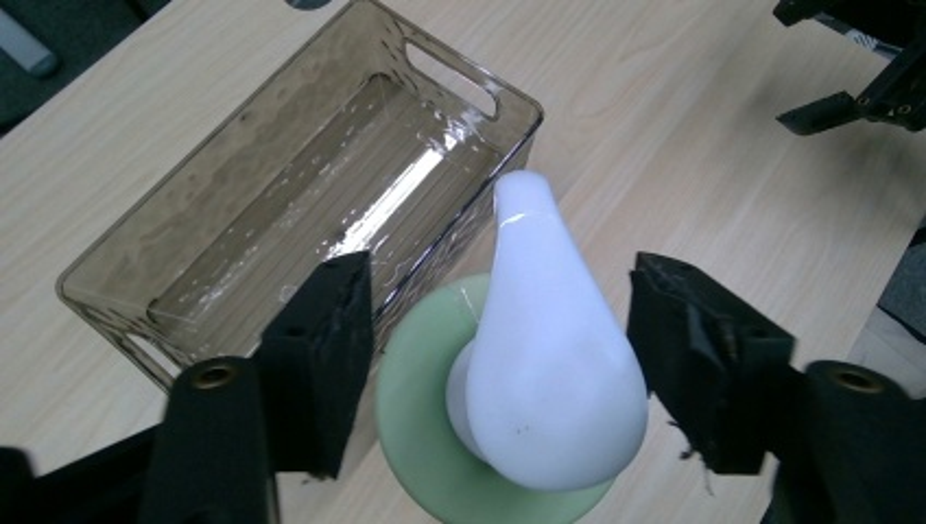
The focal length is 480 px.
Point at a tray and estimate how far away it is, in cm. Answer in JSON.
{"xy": [352, 164], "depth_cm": 36.3}
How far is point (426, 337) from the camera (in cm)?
14.7
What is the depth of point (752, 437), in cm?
7.3
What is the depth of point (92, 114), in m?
0.38
